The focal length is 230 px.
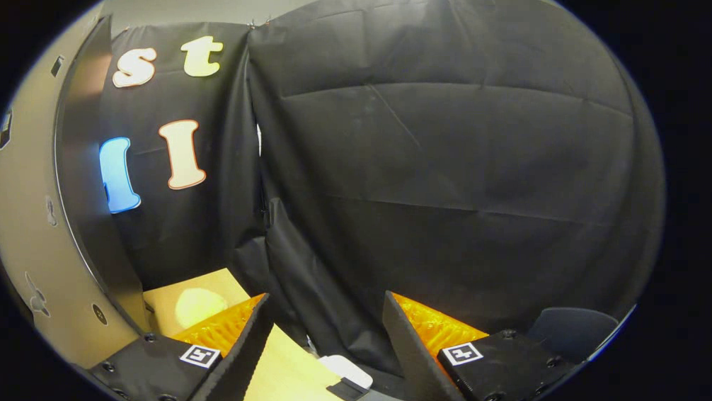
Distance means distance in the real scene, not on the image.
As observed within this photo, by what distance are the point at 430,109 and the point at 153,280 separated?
113.6 cm

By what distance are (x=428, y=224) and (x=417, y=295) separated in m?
0.277

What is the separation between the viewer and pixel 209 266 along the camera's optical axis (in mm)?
786

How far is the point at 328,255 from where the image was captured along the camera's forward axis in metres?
0.766

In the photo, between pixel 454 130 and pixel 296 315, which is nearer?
pixel 454 130

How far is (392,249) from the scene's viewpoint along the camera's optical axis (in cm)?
63.4

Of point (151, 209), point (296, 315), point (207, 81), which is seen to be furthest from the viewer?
point (296, 315)

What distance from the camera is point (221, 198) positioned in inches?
32.69

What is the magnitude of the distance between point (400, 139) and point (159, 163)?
2.735 feet

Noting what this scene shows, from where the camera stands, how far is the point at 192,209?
2.367 feet

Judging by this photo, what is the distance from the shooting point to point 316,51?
1.947 ft

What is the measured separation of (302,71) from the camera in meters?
0.630

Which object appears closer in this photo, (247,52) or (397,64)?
(397,64)

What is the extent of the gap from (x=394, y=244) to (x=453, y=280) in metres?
0.218

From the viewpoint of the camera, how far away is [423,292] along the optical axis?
628 millimetres

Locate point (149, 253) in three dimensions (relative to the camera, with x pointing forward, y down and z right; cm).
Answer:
(55.5, 23.0, -75.8)

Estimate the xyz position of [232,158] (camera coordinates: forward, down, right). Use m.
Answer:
(0.821, -0.203, -0.508)

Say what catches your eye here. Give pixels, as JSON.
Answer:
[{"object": "open door", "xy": [78, 177]}]
